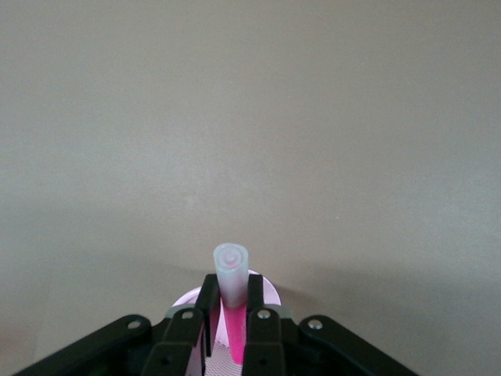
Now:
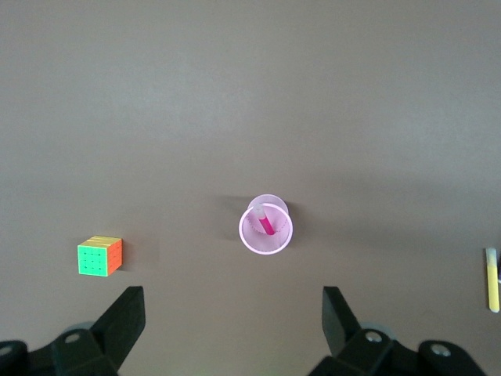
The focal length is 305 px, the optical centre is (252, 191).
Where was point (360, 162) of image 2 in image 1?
[424, 217]
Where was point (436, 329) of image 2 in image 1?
out of view
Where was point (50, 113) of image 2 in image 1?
out of view
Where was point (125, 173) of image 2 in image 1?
[3, 208]
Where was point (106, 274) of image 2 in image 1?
out of view
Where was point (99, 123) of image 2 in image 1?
out of view
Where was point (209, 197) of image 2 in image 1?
[135, 262]
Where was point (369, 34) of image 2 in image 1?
out of view
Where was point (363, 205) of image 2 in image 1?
[434, 306]
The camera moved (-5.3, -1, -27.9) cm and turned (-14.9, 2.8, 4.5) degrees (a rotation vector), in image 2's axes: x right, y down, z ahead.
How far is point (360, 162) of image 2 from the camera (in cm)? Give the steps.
Match in image 1: (424, 217)
Lens distortion: small
Without the rotation = (424, 217) rotated by (14.9, -2.8, -4.5) degrees = (406, 124)
Shift in x = 406 - 360 = 46 px
Pixels from centre = 406 - 252 = 154 px
Depth = (focal length * move right - pixels from centre * move ahead) / shift = (305 * (-5.3) - 154 * (-27.9)) / 46 = (-1616.5 - (-4296.6)) / 46 = 2680.1 / 46 = 58.3 cm
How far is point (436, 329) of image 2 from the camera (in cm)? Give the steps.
Match in image 1: out of view, so can't triangulate
Depth by eye: about 62.1 cm
